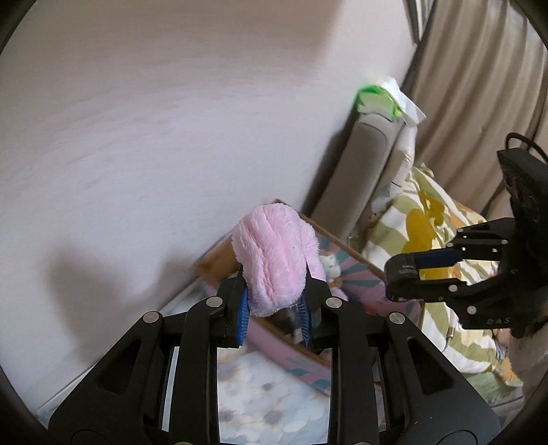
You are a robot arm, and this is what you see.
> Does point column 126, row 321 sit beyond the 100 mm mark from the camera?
Yes
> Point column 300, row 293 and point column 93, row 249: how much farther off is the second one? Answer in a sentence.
Point column 93, row 249 is farther by 29 mm.
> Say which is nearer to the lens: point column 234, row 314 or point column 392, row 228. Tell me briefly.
Point column 234, row 314, by the look of it.
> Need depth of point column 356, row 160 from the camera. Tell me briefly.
Roughly 484 mm.
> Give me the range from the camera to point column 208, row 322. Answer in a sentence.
It's 67 mm away.
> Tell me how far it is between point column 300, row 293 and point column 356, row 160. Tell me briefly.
About 470 mm, straight-line.
